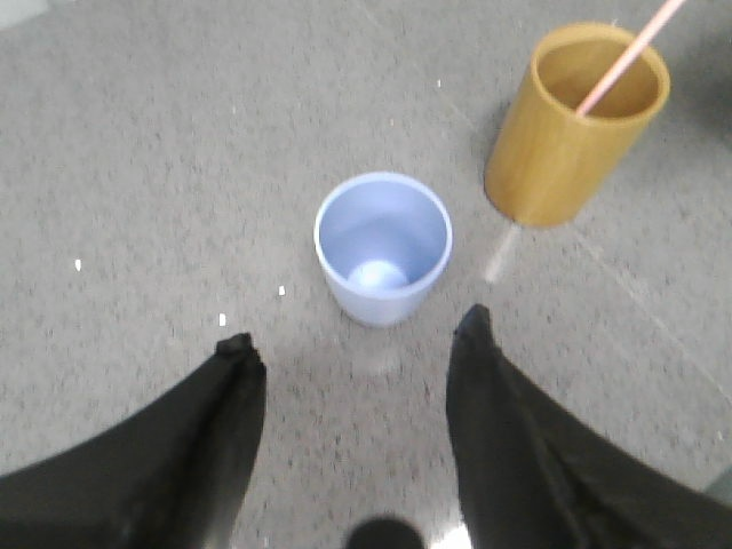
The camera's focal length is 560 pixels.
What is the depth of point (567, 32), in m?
0.348
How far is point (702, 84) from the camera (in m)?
0.497
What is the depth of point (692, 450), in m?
0.370
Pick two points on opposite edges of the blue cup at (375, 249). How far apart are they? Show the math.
Actual size ≈ 7.8 cm
Endpoints: (325, 275), (447, 214)
Size in the image = √((447 − 325)² + (275 − 214)²) = 136 px
